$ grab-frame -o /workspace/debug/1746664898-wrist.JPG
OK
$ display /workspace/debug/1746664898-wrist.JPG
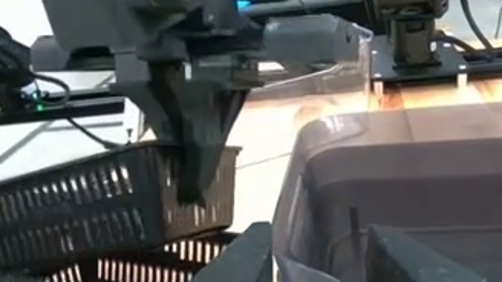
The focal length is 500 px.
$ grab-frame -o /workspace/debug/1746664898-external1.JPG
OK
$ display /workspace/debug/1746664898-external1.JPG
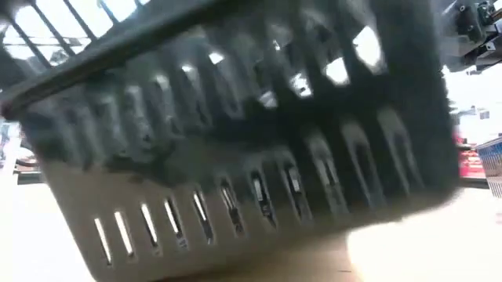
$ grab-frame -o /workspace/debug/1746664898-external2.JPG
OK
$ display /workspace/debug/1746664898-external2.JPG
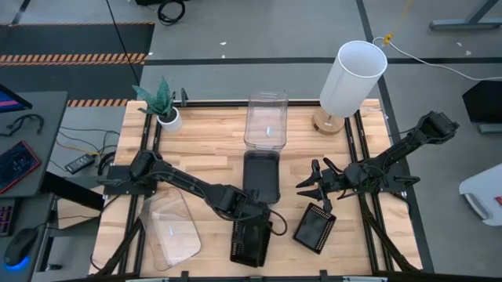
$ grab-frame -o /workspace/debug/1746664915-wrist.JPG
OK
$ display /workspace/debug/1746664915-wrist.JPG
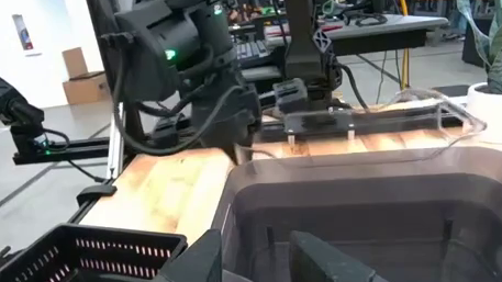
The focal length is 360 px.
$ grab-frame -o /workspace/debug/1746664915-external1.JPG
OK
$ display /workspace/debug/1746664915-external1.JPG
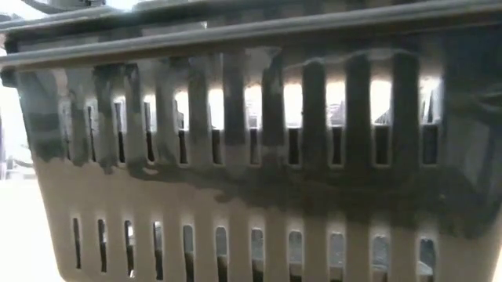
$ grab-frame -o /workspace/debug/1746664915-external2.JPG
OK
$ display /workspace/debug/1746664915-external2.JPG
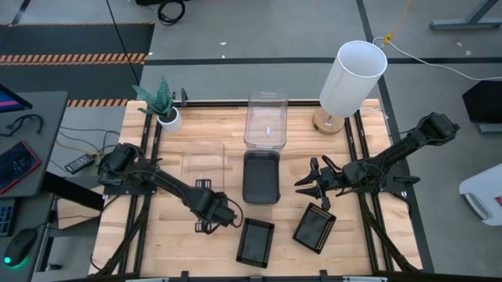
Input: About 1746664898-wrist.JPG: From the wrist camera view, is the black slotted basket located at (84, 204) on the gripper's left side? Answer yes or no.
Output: yes
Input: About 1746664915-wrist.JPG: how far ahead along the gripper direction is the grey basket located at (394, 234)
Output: 160 mm
